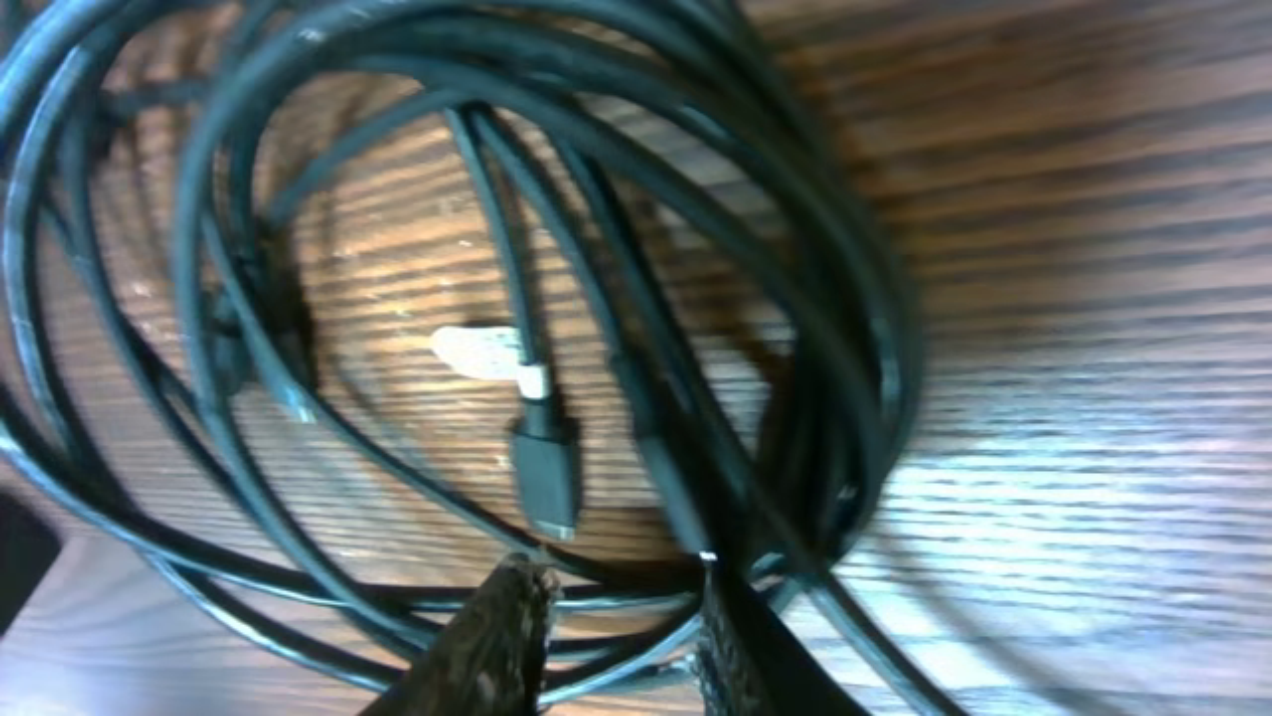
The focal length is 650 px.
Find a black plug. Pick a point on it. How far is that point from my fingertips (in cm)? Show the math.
Where the fingertips would meet: at (628, 592), depth: about 9.5 cm
Black plug: at (545, 430), depth: about 11.4 cm
Ahead = object depth - fingertip depth = 11.4 - 9.5 = 1.9 cm
Right of the fingertips: about -1.5 cm
Down from the fingertips: about -2.2 cm
Distance = sqrt(ahead^2 + right^2 + down^2) = sqrt(1.9^2 + (-1.5)^2 + (-2.2)^2) = 3.3 cm
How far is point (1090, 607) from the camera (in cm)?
9.6
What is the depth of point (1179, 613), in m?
0.09
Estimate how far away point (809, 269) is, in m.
0.09
